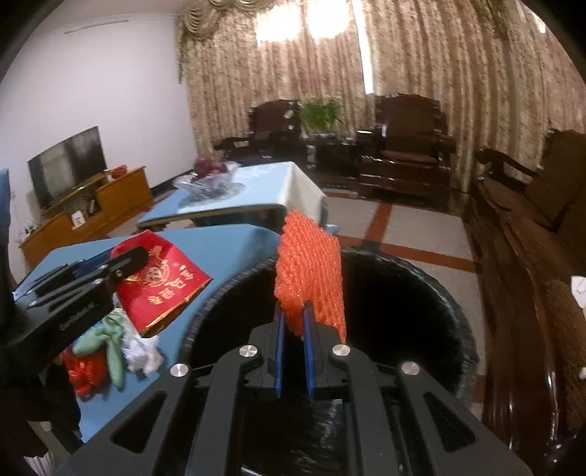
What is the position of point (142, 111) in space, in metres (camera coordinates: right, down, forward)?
(-2.362, -2.155, 2.429)

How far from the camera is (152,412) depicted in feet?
0.149

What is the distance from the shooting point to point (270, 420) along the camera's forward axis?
0.286 metres

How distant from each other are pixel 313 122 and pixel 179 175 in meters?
2.691

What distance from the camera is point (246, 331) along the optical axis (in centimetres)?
31.5

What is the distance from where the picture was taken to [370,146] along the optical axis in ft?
5.615

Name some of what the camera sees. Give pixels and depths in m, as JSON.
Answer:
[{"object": "black bin", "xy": [403, 311], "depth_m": 0.293}]

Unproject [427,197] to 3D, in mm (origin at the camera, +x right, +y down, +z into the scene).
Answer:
(1106, -433, 1593)

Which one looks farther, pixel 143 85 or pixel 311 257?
pixel 143 85

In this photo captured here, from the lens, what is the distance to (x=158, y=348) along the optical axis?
251 mm

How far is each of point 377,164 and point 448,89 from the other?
1336 mm

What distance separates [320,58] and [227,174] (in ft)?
7.755

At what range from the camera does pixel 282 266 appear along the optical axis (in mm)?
147

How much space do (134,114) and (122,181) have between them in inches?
46.73

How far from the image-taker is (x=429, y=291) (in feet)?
0.824

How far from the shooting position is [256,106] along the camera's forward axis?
2.651 metres

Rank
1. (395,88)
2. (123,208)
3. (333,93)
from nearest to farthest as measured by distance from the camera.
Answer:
(395,88)
(333,93)
(123,208)

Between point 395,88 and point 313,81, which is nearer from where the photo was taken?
point 395,88
